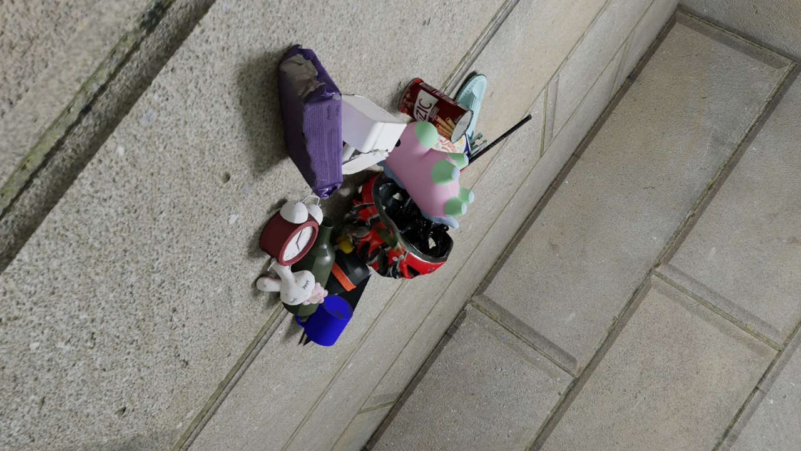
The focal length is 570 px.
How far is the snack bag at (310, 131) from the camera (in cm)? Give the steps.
Edge pixels: (307, 48), (319, 197)
Physical size ≈ 20.2 cm
Apparent size = sqrt((319 - 307)^2 + (197 - 48)^2) = 149 px
Depth = focal length * physical size / apparent size = 570 * 20.2 / 149 = 77.3 cm
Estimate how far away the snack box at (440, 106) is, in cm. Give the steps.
Edge pixels: (403, 90), (467, 128)
Physical size ≈ 13.6 cm
Apparent size = sqrt((467 - 403)^2 + (128 - 90)^2) = 74 px
Depth = focal length * physical size / apparent size = 570 * 13.6 / 74 = 104.8 cm
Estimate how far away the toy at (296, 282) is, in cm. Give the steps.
Edge pixels: (257, 279), (323, 300)
Physical size ≈ 12.3 cm
Apparent size = sqrt((323 - 257)^2 + (300 - 279)^2) = 69 px
Depth = focal length * physical size / apparent size = 570 * 12.3 / 69 = 101.6 cm
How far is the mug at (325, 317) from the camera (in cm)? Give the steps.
Edge pixels: (306, 337), (351, 305)
Physical size ≈ 12.0 cm
Apparent size = sqrt((351 - 306)^2 + (337 - 305)^2) = 55 px
Depth = focal length * physical size / apparent size = 570 * 12.0 / 55 = 124.4 cm
